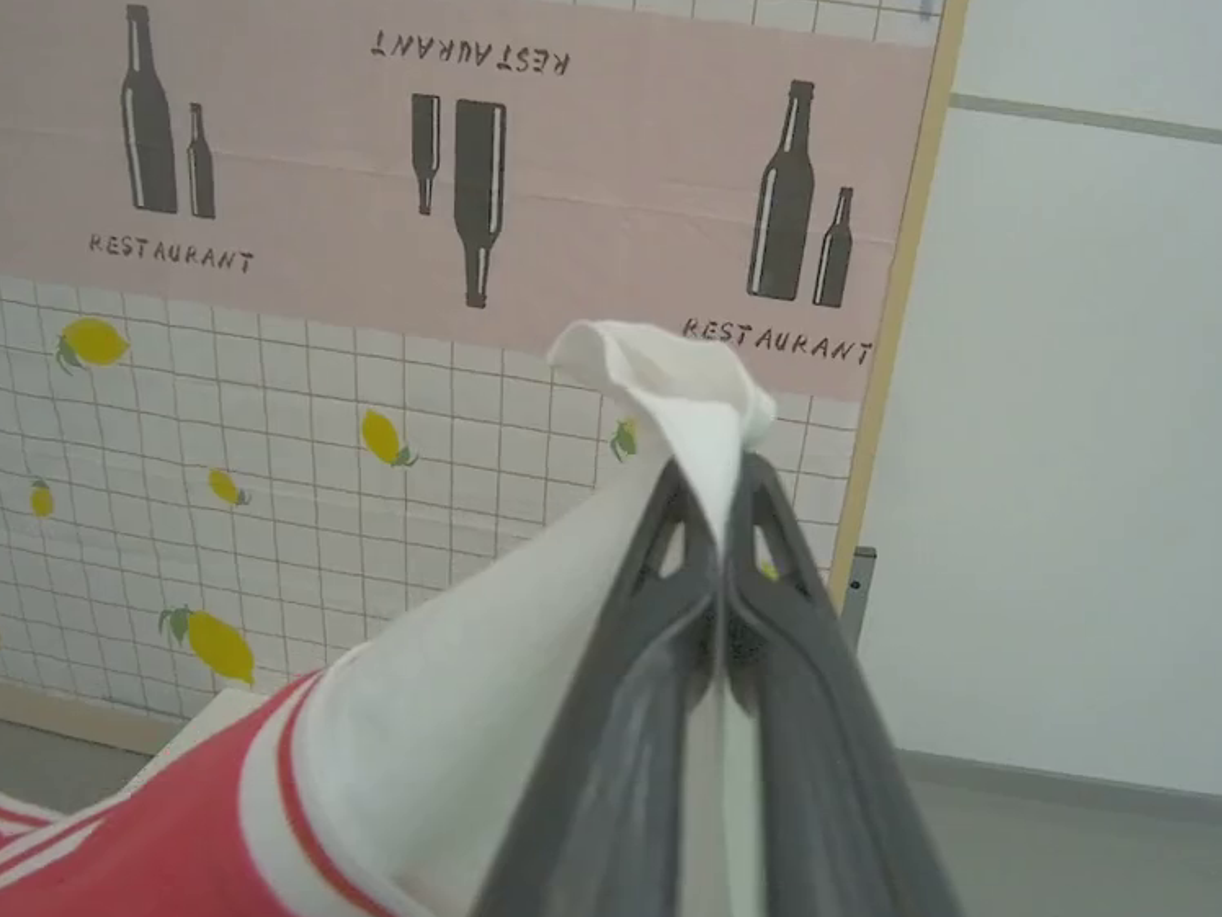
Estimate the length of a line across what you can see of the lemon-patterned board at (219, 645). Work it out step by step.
Actual span ~ 11.7 cm
Edge pixels: (170, 609), (253, 671)
Span in pixels = sqrt((253 - 170)**2 + (671 - 609)**2) = 104 px
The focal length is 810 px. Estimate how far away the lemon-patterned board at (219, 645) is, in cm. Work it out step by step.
Distance = focal length * actual span / span in pixels = 810 * 11.7 / 104 = 91.1 cm
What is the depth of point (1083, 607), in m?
0.97
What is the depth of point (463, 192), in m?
0.73
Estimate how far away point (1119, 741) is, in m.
1.02
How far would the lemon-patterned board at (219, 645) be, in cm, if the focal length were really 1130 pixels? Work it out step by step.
Distance = focal length * actual span / span in pixels = 1130 * 11.7 / 104 = 127.1 cm
